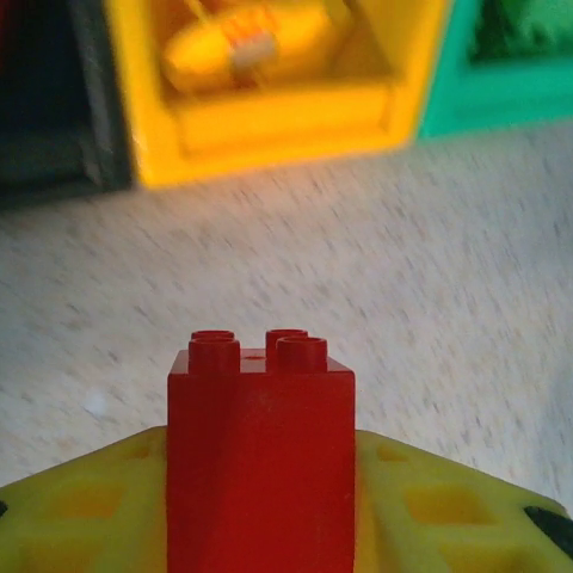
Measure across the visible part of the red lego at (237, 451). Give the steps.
Physical span ≈ 3.0 cm
Edge pixels: (167, 451), (353, 451)
Apparent span = 353 − 167 = 186 px
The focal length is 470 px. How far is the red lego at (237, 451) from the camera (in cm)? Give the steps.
Distance = focal length × physical span ÷ apparent span = 470 × 3.0 ÷ 186 = 7.6 cm
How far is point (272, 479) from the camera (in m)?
0.074
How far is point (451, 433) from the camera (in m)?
0.219
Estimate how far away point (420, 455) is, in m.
0.077
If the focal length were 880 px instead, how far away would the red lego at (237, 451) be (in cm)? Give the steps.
Distance = focal length × physical span ÷ apparent span = 880 × 3.0 ÷ 186 = 14.2 cm
